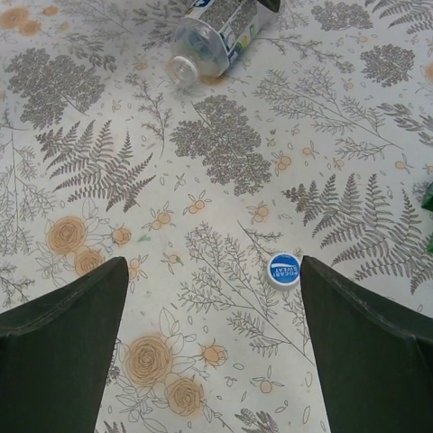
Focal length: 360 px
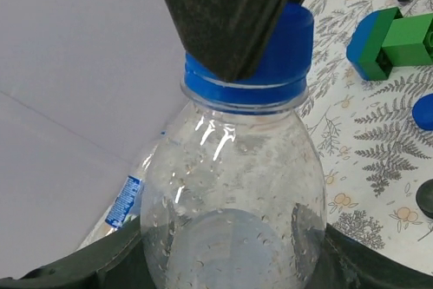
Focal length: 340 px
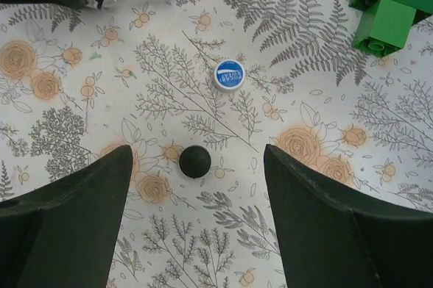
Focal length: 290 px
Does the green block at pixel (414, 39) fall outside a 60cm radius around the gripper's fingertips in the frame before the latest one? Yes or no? No.
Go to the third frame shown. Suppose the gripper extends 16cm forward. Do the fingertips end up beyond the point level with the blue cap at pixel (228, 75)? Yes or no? Yes.
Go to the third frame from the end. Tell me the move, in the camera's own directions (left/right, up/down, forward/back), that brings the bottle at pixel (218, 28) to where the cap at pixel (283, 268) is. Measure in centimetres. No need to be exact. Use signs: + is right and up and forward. [5, -23, -6]
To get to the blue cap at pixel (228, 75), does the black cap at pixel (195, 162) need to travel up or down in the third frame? up
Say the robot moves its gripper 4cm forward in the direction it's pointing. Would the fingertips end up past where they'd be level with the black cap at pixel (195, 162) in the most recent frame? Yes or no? No.
